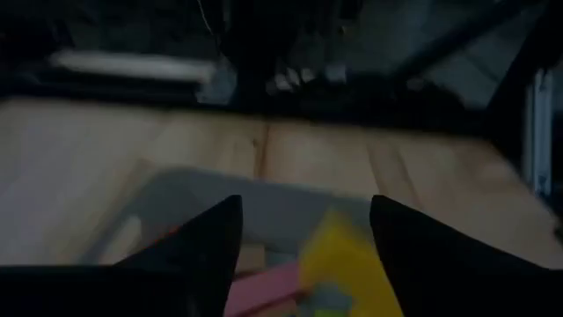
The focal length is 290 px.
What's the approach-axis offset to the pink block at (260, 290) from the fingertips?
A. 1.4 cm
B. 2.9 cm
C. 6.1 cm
C
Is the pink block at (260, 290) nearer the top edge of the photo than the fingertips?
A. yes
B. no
B
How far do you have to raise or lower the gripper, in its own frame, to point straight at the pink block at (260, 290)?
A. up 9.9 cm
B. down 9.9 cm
B
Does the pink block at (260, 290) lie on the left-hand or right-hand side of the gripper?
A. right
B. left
B
